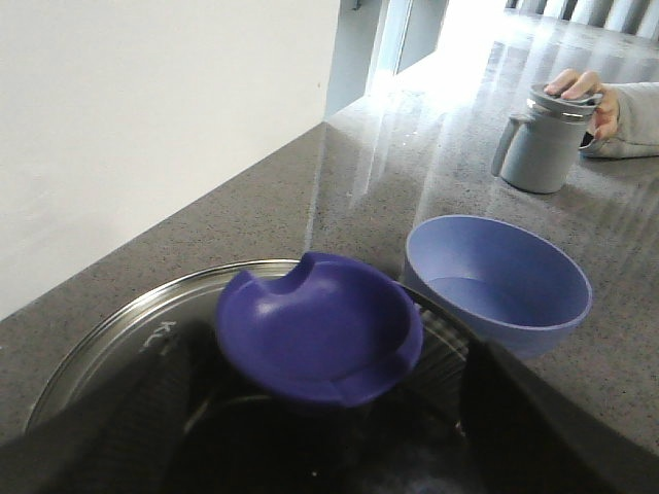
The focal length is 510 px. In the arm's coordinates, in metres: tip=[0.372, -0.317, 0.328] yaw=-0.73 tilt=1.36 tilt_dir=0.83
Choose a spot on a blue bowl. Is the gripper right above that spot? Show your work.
Blue bowl: at (513, 287)
Spot straight below the gripper: (320, 420)
Offset right in the picture ≈ 0.193 m
Offset up in the picture ≈ 0.288 m
Picture right, in the arm's axes = (cos(yaw), sin(yaw)) = (cos(-0.73), sin(-0.73)) = (0.745, -0.667)
Picture up, in the arm's axes = (-sin(yaw), cos(yaw)) = (0.667, 0.745)
Move = offset right × picture right + offset up × picture up = 0.193 × (0.745, -0.667) + 0.288 × (0.667, 0.745) = (0.336, 0.086) m
Target = tip + move = (0.372, -0.317) + (0.336, 0.086) = (0.708, -0.231) m
Distance to move = √(0.336² + 0.086²) = 0.347 m
Lined up (within 0.02 m)? 0.347 ≥ 0.02, so no
